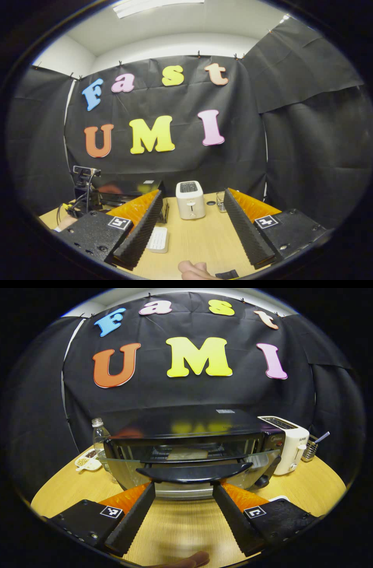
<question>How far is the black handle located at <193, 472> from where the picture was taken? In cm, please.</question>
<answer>11.9</answer>
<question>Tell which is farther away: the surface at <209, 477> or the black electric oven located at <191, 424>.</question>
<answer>black electric oven located at <191, 424></answer>
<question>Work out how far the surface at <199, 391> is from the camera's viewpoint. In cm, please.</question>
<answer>59.6</answer>
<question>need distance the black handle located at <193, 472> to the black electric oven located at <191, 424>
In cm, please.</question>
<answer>13.6</answer>
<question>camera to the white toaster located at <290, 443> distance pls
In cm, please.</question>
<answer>23.6</answer>
